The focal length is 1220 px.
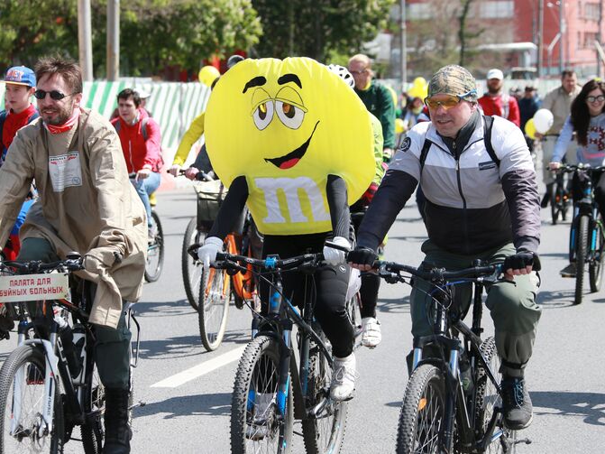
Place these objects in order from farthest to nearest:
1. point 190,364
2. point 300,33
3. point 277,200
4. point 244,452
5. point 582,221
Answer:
point 300,33 → point 582,221 → point 190,364 → point 277,200 → point 244,452

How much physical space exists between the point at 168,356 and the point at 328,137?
118 inches

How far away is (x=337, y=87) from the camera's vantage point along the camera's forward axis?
5.80 m

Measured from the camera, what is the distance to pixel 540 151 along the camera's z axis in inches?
1462

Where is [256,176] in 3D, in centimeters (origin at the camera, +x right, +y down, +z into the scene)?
(-22, -24, 570)

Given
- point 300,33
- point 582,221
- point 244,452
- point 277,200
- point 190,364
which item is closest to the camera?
point 244,452

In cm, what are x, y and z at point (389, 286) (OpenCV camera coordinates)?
(82, 56, 1156)

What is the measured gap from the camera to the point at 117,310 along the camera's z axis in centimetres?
499

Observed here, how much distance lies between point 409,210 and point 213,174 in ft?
32.9

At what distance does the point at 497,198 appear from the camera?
5.27m

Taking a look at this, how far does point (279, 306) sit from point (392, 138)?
564 centimetres

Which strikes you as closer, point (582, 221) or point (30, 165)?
point (30, 165)

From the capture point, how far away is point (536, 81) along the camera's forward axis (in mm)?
59962

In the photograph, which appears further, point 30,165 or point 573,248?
point 573,248

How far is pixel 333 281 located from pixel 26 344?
151 centimetres

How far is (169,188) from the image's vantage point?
23657 millimetres

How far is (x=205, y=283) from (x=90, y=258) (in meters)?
3.59

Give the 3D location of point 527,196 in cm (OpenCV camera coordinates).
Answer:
(92, -13, 500)

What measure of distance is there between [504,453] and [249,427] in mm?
1308

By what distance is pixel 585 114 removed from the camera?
11.1 meters

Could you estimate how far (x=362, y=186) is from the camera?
5.87m

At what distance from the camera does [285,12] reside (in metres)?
55.9

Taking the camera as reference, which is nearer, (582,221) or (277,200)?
(277,200)
